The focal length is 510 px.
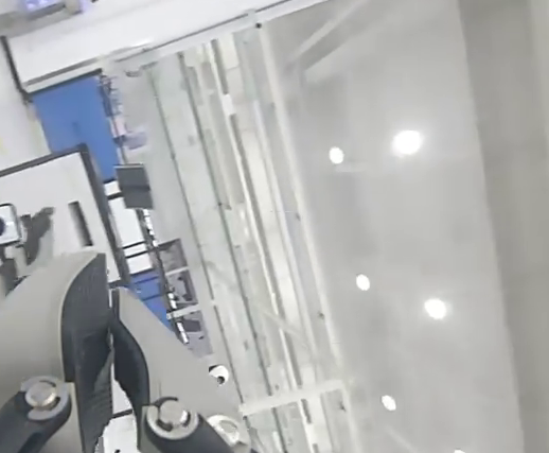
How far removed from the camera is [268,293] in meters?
5.618

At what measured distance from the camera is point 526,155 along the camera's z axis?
371.7 centimetres

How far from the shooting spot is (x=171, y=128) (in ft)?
17.133

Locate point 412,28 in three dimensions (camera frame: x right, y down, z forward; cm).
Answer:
(88.2, -138.0, 412.2)

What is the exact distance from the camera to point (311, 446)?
546.5cm

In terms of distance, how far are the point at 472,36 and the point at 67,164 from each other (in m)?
3.350

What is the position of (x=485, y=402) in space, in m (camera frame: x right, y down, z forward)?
(1.526, 1.361, 4.204)

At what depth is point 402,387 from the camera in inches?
190.89

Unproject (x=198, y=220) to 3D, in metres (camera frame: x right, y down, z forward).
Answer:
(-0.825, -0.078, 5.390)

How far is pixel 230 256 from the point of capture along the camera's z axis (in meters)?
5.496

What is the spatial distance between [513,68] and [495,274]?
1326 mm

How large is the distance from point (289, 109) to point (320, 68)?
547 mm

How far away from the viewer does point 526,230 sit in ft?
12.432

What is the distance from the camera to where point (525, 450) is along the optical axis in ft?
13.208

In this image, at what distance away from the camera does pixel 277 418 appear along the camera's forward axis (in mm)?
5471
